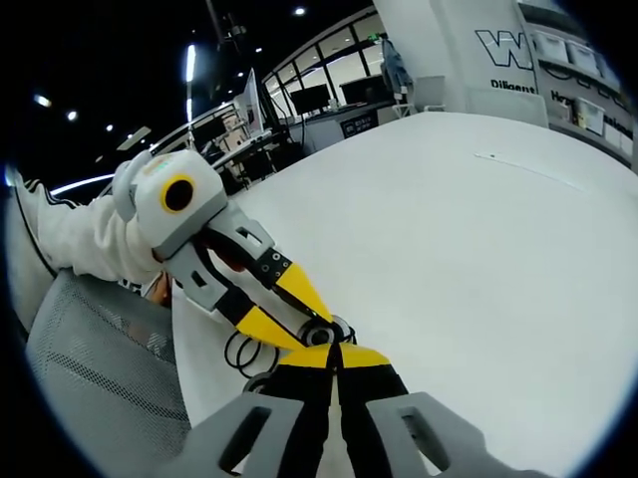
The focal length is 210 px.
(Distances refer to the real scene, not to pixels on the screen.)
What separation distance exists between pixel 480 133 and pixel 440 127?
0.471 feet

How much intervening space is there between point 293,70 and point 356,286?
557.1 centimetres

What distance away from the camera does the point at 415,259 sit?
0.600 ft

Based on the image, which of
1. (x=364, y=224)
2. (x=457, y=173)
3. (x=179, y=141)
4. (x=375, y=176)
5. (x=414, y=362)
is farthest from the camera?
(x=179, y=141)

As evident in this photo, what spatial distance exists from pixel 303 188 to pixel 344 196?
0.376ft

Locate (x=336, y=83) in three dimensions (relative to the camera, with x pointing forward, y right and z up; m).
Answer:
(3.314, 0.145, 3.229)

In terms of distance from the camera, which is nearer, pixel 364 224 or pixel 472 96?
pixel 364 224

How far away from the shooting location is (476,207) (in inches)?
8.13

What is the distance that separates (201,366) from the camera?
0.15m

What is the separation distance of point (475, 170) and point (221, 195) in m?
0.36

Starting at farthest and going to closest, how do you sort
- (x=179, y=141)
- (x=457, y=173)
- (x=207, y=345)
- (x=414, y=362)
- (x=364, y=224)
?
(x=179, y=141) > (x=457, y=173) > (x=364, y=224) > (x=207, y=345) > (x=414, y=362)

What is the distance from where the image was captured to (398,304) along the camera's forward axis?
0.15 metres

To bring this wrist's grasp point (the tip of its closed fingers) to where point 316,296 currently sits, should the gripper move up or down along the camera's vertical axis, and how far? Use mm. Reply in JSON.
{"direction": "up", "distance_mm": 27}

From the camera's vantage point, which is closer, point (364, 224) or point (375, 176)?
point (364, 224)

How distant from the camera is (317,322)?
0.14 metres

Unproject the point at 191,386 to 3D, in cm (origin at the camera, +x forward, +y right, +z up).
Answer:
(13.6, -13.3, -13.8)

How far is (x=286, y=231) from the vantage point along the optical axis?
293 millimetres

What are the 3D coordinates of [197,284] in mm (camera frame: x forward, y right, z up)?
(130, -95, -29)

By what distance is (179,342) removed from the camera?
0.607ft

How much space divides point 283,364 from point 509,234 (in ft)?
0.75

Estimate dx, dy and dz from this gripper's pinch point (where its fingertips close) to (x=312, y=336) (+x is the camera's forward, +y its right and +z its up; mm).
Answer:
(7, -15, 0)

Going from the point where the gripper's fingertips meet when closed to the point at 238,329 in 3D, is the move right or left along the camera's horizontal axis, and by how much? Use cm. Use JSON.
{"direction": "left", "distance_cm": 6.1}

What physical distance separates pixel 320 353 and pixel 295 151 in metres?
2.82

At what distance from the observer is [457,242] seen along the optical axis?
0.588 ft

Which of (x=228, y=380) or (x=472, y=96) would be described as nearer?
(x=228, y=380)

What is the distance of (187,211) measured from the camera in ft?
0.41

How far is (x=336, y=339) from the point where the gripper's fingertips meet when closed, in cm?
0.1
